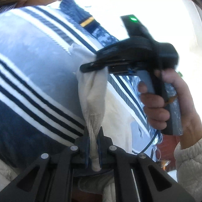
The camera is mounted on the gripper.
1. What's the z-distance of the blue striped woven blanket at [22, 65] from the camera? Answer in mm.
Estimated at 165 millimeters.
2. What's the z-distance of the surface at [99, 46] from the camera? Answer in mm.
Estimated at 793 millimeters.
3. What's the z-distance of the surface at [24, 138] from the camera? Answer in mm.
Estimated at 122 millimeters.
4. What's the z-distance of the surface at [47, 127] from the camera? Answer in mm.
Estimated at 175 millimeters.
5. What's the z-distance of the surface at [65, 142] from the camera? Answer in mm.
Estimated at 193 millimeters.
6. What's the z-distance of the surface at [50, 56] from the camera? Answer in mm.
Estimated at 259 millimeters.
